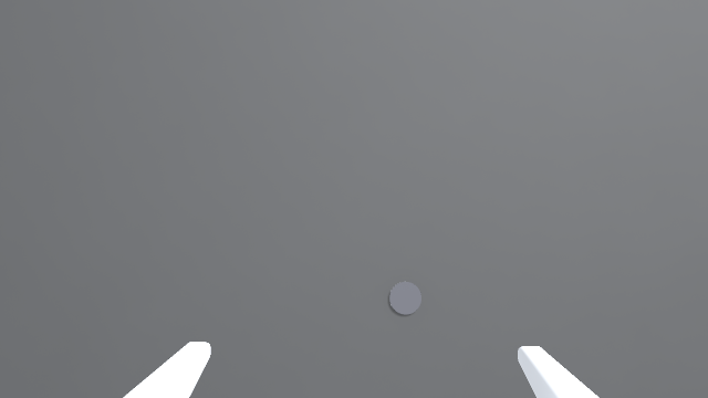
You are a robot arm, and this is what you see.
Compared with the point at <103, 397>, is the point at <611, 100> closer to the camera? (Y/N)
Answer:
N
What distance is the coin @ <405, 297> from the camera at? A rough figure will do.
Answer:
34 cm
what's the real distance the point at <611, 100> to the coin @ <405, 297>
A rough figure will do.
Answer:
20 cm
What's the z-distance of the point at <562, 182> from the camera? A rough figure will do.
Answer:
37 cm
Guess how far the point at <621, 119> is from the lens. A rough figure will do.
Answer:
38 cm
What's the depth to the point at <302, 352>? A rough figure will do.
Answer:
33 cm
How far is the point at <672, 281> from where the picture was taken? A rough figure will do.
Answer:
37 cm
